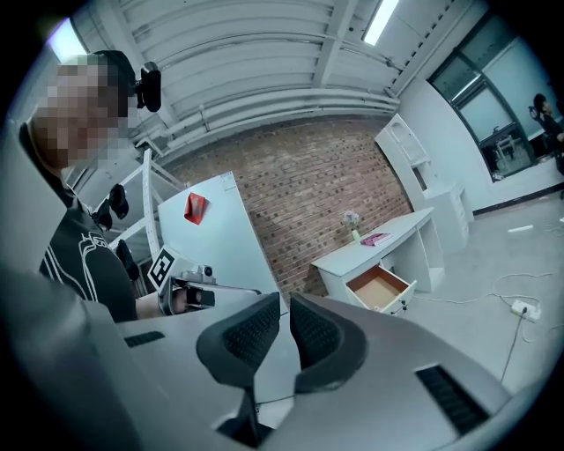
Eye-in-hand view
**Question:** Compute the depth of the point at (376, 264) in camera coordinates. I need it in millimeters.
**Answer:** 811 mm

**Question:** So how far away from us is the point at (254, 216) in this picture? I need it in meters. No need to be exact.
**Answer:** 1.35 m

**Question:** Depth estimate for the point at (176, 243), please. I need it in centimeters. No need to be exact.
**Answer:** 63 cm

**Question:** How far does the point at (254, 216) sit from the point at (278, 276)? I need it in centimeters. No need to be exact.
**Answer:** 66 cm

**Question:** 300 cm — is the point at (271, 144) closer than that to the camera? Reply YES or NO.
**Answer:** YES

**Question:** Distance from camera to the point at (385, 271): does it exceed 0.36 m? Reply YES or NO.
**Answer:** YES

